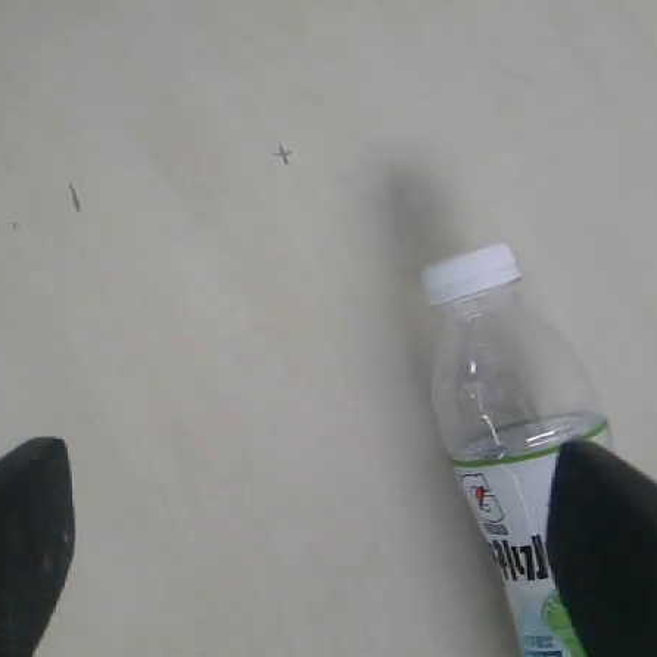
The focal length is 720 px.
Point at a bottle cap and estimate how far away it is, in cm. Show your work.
Position in the image: (464, 274)
Edges: (424, 288), (514, 259)
Apparent span = √((514 - 424)² + (288 - 259)²) = 95 px
Actual span ≈ 4.1 cm
Depth = focal length × actual span / apparent span = 720 × 4.1 / 95 = 31.1 cm
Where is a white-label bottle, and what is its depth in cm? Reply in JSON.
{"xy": [513, 392], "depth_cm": 30.2}
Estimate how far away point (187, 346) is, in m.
0.363
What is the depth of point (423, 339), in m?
0.361
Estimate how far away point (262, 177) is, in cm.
36.5
